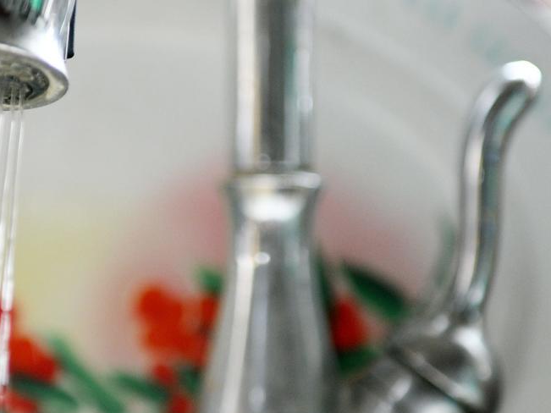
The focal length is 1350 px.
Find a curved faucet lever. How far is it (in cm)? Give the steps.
Position in the image: (476, 249)
Edge pixels: (446, 393), (509, 63)
Apparent size = √((509 - 446)² + (393 - 63)²) = 336 px
Physical size ≈ 9.5 cm
Distance from the camera = focal length · physical size / apparent size = 1350 · 9.5 / 336 = 38.2 cm
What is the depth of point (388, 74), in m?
0.422
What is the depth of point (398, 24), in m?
0.420
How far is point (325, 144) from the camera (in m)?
0.430
